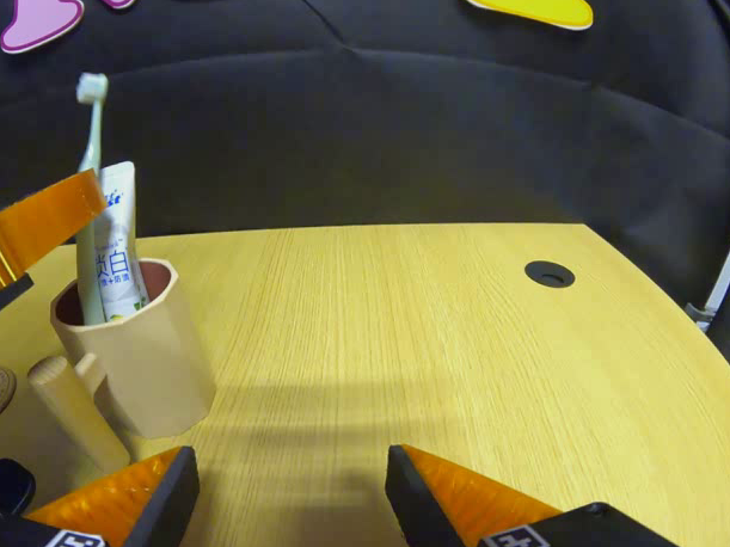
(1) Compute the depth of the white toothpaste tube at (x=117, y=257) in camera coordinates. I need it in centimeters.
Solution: 17.7 cm
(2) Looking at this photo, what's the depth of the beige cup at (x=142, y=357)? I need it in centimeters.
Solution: 15.6 cm
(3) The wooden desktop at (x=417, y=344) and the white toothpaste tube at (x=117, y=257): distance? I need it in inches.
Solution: 8.2 in
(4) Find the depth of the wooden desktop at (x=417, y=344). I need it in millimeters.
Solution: 271 mm
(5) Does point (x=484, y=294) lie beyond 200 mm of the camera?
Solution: yes
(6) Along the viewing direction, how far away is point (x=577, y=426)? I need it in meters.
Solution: 0.191 m
